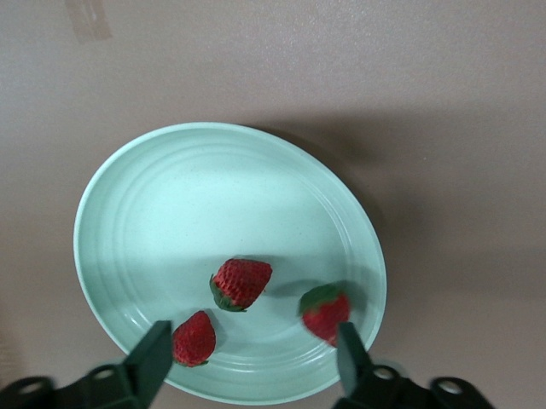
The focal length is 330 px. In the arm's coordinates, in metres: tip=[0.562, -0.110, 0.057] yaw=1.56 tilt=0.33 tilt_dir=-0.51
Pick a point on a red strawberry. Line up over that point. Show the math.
Red strawberry: at (241, 279)
Where the gripper would land: (272, 275)
Offset right in the picture: about -0.015 m
Offset up in the picture: about 0.007 m
Picture right, in the arm's axes = (cos(yaw), sin(yaw)) = (cos(1.56), sin(1.56)) = (0.011, 1.000)
Picture up, in the arm's axes = (-sin(yaw), cos(yaw)) = (-1.000, 0.011)
Move = offset right * picture right + offset up * picture up = -0.015 * (0.011, 1.000) + 0.007 * (-1.000, 0.011) = (-0.007, -0.015) m
New position = tip + move = (0.562, -0.110) + (-0.007, -0.015) = (0.555, -0.125) m
Distance to move = sqrt((-0.007)^2 + (-0.015)^2) = 0.017 m
Lined up before the move (within 0.02 m)? 0.017 < 0.02, so yes
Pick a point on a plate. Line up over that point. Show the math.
Plate: at (196, 195)
Where the gripper would land: (272, 275)
Offset right in the picture: about -0.050 m
Offset up in the picture: about 0.048 m
Picture right, in the arm's axes = (cos(yaw), sin(yaw)) = (cos(1.56), sin(1.56)) = (0.011, 1.000)
Picture up, in the arm's axes = (-sin(yaw), cos(yaw)) = (-1.000, 0.011)
Move = offset right * picture right + offset up * picture up = -0.050 * (0.011, 1.000) + 0.048 * (-1.000, 0.011) = (-0.049, -0.049) m
New position = tip + move = (0.562, -0.110) + (-0.049, -0.049) = (0.513, -0.159) m
Distance to move = sqrt((-0.049)^2 + (-0.049)^2) = 0.069 m
Lined up before the move (within 0.02 m)? 0.069 >= 0.02, so no
